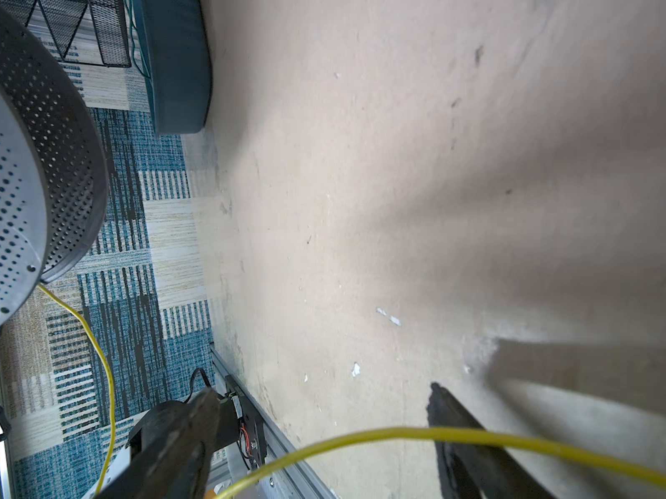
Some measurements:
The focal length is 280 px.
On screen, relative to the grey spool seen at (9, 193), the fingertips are lower.
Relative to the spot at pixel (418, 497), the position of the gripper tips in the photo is higher.
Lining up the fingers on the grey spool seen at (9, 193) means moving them 15.3 cm to the left and 4.7 cm up.
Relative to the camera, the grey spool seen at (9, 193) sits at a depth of 13.9 cm.
